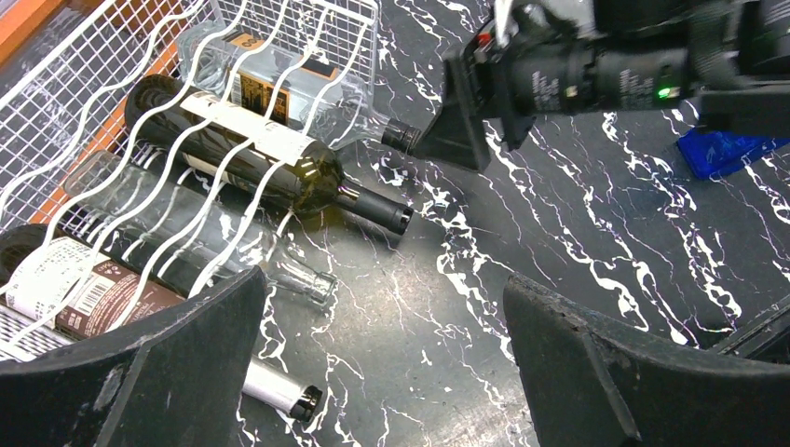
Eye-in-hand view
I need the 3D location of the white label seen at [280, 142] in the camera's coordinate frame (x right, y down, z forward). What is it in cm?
[-9.8, -7.9, 37.0]

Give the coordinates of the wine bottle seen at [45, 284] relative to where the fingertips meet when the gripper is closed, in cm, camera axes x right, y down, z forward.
[-26.2, 2.6, 15.8]

